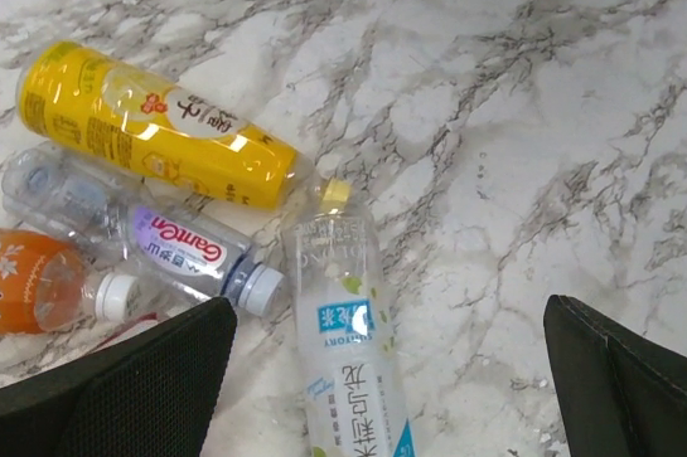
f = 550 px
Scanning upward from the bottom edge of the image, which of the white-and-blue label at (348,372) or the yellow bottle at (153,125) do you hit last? the yellow bottle
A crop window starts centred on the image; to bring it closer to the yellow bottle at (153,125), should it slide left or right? left
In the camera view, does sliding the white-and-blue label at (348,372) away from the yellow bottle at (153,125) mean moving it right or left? right
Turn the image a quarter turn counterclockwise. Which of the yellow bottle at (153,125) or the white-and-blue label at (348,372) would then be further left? the yellow bottle
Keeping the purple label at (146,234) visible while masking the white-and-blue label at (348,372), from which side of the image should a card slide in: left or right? right
